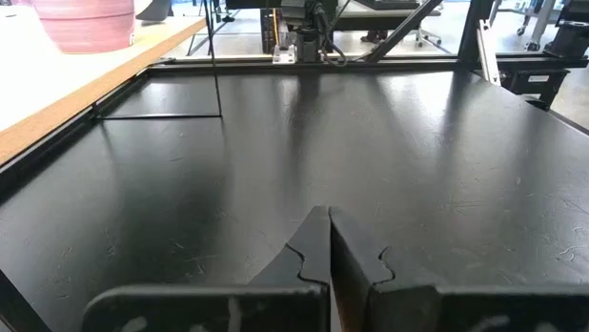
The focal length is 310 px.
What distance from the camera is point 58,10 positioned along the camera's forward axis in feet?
0.73

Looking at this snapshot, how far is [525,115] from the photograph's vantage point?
0.48m

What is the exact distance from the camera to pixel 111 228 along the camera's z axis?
0.963ft

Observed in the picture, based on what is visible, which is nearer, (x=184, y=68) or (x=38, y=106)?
(x=38, y=106)

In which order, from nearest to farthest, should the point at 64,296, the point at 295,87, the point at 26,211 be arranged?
the point at 64,296 → the point at 26,211 → the point at 295,87

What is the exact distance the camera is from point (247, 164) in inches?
15.03

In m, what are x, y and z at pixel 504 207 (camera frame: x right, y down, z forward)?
(0.210, 0.041, 0.302)

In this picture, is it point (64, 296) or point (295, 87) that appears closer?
point (64, 296)

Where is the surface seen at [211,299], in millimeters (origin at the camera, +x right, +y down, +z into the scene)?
(-10, 15, 35)

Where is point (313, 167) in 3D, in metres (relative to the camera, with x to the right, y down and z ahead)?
(0.022, 0.002, 0.372)

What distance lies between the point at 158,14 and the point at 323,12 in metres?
0.40

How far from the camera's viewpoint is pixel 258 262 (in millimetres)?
254

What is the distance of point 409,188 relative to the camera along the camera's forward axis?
0.33 m

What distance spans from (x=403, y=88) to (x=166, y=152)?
1.464ft

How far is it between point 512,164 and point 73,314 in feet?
1.50

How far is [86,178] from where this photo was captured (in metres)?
0.37

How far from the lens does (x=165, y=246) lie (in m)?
0.27

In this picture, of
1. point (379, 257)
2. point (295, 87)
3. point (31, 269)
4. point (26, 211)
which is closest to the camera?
point (379, 257)

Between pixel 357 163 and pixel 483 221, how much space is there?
14.7 cm

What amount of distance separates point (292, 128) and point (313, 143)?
57 millimetres

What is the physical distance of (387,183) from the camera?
1.119 ft

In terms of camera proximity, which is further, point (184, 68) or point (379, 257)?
point (184, 68)

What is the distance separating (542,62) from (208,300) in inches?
35.81
